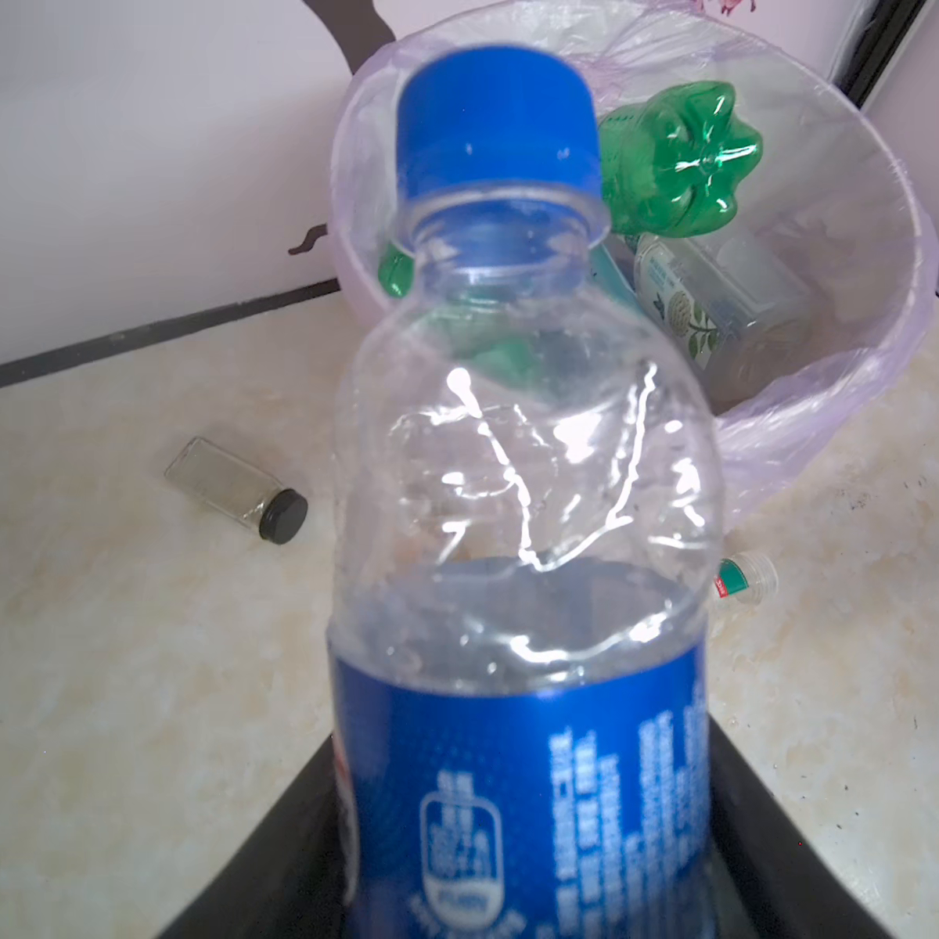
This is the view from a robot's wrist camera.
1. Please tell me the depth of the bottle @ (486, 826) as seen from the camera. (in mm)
around 53 mm
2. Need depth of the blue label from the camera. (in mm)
around 53 mm
